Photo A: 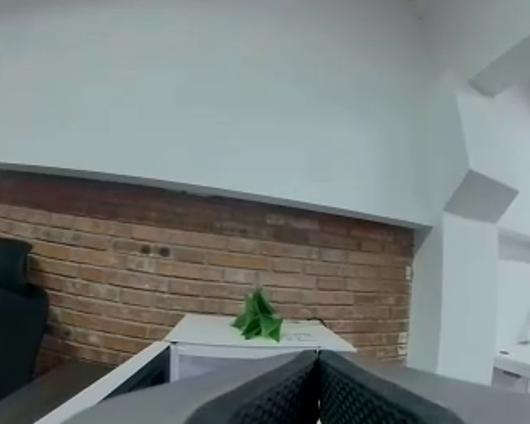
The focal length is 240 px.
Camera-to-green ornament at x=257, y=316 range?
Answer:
22.2 in
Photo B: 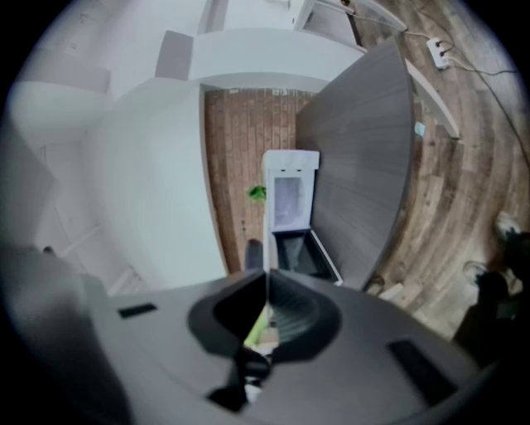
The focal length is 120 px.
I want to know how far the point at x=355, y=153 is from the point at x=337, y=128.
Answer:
5.5 in
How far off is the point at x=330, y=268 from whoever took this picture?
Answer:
17.9 in
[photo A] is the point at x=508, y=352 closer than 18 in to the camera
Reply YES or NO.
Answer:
NO
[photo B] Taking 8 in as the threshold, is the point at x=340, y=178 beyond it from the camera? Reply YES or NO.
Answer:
YES
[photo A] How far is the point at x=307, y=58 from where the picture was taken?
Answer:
39.3 in
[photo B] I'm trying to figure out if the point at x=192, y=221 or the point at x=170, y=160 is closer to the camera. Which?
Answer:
the point at x=170, y=160
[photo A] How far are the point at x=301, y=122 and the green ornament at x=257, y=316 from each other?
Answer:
27.9 in
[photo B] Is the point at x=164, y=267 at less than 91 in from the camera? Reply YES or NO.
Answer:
YES
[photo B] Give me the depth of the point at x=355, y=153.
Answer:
12.4 in
